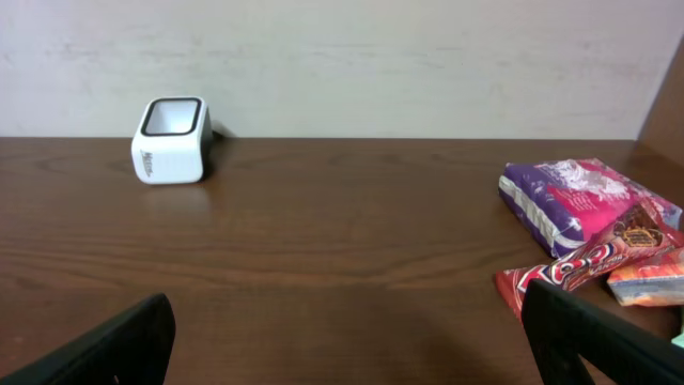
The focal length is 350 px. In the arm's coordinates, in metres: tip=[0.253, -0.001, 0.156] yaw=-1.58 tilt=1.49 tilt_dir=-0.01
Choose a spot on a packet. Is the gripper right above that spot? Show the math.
Packet: pixel (637, 236)
Going straight down, the gripper lands: below the image
Offset right in the image ~ 0.263 m
Offset up in the image ~ 0.179 m
Image right, in the arm's axes = (cos(yaw), sin(yaw)) = (cos(-1.58), sin(-1.58)) = (-0.009, -1.000)
Image up, in the arm's axes = (-sin(yaw), cos(yaw)) = (1.000, -0.009)
Move = offset right * image right + offset up * image up = 0.263 * (-0.009, -1.000) + 0.179 * (1.000, -0.009) = (0.177, -0.265) m
Goal = tip + move = (0.253, -0.001) + (0.177, -0.265) = (0.430, -0.266) m
Length of the move = sqrt(0.177**2 + (-0.265)**2) = 0.319 m
Lined up (within 0.02 m)? 0.319 >= 0.02, so no
